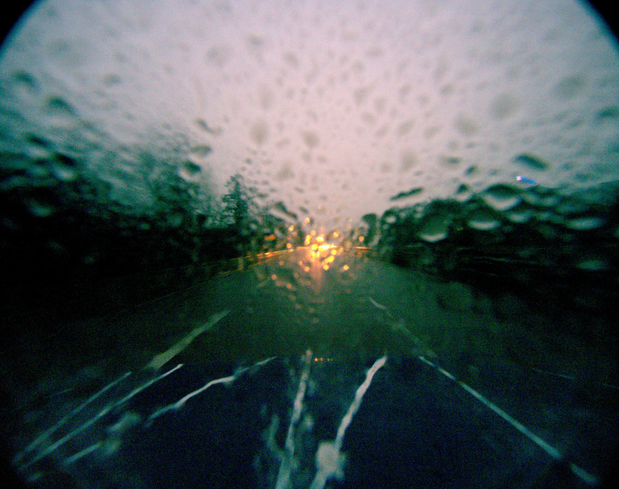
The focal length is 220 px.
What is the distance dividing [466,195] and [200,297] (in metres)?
72.7

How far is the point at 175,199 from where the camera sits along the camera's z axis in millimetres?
20244

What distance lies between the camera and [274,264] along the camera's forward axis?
68.0 feet

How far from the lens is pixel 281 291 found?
794 cm

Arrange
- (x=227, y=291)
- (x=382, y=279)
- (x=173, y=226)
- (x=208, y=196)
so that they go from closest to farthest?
(x=227, y=291) → (x=382, y=279) → (x=173, y=226) → (x=208, y=196)

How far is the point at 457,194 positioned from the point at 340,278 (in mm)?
67729

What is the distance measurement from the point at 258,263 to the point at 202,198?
1005 centimetres

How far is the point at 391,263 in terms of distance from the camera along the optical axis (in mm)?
16709

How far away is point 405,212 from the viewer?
66802mm

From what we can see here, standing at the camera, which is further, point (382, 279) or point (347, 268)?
point (347, 268)

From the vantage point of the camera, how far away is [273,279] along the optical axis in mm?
11075

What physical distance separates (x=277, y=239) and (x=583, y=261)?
66363 millimetres

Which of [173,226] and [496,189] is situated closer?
[173,226]

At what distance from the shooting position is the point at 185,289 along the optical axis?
981 centimetres

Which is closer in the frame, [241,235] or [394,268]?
[394,268]

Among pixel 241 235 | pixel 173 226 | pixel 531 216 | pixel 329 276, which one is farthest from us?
pixel 531 216

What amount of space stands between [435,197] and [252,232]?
180 ft

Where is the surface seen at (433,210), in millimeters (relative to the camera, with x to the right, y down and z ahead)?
(32485, -9648, 57645)

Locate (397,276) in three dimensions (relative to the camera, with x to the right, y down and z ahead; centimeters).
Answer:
(441, 148, 1099)

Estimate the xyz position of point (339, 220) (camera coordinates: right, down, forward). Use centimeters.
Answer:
(49, -44, 374)

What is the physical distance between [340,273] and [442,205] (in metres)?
57.9

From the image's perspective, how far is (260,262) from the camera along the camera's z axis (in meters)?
23.5

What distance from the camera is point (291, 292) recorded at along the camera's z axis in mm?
7870
